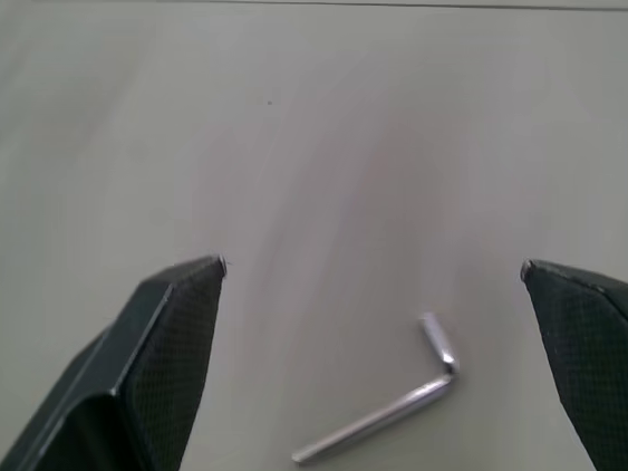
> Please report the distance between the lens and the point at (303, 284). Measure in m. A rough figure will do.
0.17
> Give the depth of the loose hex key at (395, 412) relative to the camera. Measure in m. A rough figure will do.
0.14
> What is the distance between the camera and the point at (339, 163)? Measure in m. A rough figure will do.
0.20
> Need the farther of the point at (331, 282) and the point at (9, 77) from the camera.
point at (9, 77)
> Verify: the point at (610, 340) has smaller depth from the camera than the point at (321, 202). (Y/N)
Y
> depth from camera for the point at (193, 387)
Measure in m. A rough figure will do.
0.08
